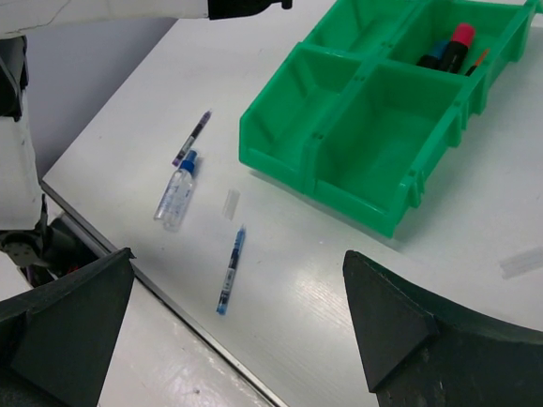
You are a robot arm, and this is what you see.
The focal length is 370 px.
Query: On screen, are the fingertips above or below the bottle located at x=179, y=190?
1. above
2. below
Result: 2
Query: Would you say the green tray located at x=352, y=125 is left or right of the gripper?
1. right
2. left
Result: 1
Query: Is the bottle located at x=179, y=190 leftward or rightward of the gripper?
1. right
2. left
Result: 2
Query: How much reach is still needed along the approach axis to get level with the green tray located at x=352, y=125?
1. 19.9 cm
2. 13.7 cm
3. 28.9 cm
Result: 3
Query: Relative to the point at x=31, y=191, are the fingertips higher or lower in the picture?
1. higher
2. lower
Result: 2
